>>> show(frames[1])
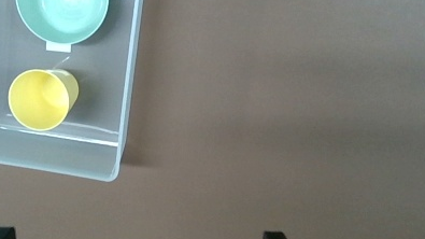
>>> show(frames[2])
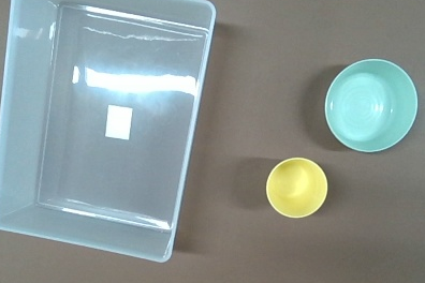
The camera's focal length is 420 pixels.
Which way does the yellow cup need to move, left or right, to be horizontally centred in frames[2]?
left
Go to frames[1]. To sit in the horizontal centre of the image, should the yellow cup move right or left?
right
